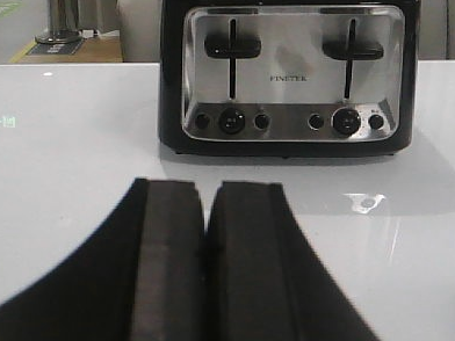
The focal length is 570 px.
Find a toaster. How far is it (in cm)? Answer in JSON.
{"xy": [289, 58], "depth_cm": 55.9}
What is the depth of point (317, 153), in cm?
58.1
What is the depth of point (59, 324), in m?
0.068
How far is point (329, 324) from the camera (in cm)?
7.4
